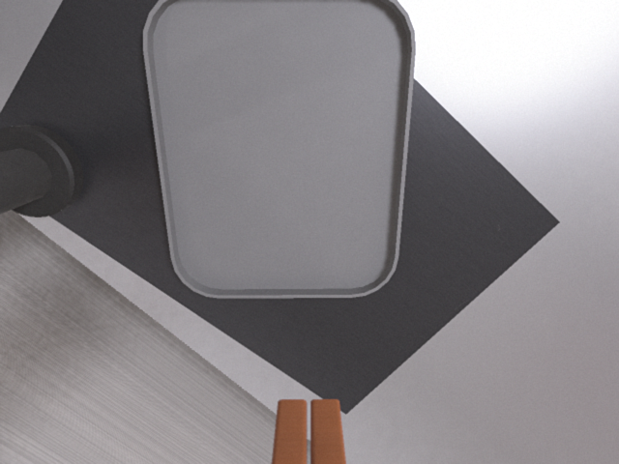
Prompt: Estimate the distance from the camera to the tray at column 281, row 142. I need it in centimetres.
Response: The tray at column 281, row 142 sits about 38.5cm away.

Prompt: Estimate the distance from the camera to the spot at column 551, row 18. I need it in centimetres.
Response: The spot at column 551, row 18 sits about 35.4cm away.

Prompt: Estimate the distance from the camera to the spot at column 81, row 158. I need it in centimetres.
Response: The spot at column 81, row 158 sits about 39.1cm away.

